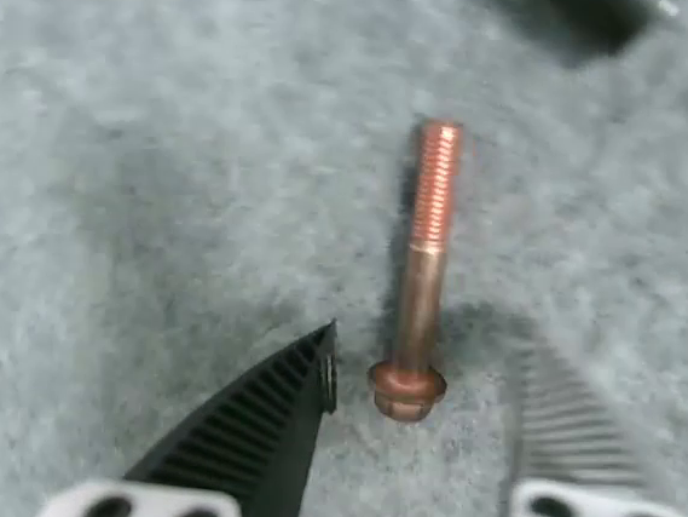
Relative to the spot at pixel (631,13), the copper bolt near (420,273) is further back by 3.9 centimetres.
The range from the camera to the spot at pixel (178,273) is 16.7 centimetres.
Looking at the spot at pixel (478,390) and the spot at pixel (538,143), the one further back is the spot at pixel (478,390).
Along the camera's viewing axis, the spot at pixel (293,385) is 11.1 centimetres out.
The distance between the camera and the spot at pixel (483,412) comes out to 14.5 centimetres.
